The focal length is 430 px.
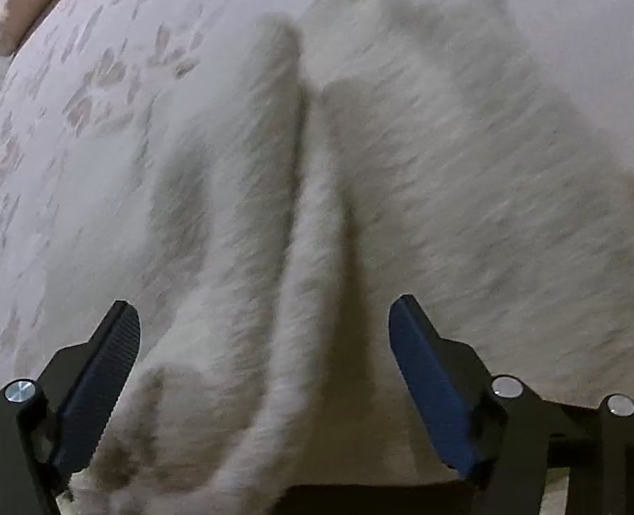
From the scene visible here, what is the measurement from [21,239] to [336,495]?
1.498 ft

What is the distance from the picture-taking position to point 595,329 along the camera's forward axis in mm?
135

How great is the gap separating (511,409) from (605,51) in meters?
0.165

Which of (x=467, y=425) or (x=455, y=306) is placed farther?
(x=455, y=306)

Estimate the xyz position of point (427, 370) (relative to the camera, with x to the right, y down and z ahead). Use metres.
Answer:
(0.026, 0.027, 0.096)

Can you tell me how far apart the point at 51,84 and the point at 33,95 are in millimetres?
84

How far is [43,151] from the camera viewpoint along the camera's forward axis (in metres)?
0.456

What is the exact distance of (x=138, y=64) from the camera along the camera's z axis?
0.365m

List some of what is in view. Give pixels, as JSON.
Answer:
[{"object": "garment", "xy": [368, 190]}]

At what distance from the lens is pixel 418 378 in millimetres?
100

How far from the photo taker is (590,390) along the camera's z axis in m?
0.131

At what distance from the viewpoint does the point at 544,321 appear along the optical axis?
0.479 ft

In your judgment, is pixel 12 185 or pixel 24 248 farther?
pixel 12 185

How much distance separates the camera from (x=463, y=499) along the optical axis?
5.84 inches

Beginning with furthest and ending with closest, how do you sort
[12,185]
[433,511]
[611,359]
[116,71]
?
[12,185] > [116,71] > [433,511] > [611,359]

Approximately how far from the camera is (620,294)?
0.429ft

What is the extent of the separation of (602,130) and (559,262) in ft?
0.192

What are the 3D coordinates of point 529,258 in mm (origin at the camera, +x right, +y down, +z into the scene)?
(82, 3, 151)
